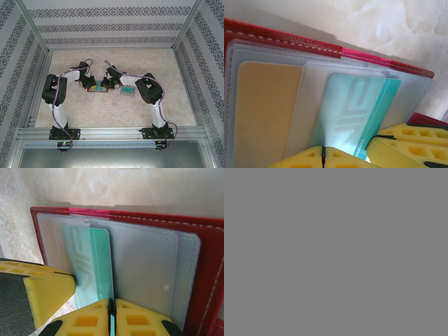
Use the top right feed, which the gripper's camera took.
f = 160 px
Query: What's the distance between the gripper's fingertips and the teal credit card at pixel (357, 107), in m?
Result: 0.034 metres from the fingertips.
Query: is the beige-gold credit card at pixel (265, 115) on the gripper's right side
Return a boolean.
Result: False
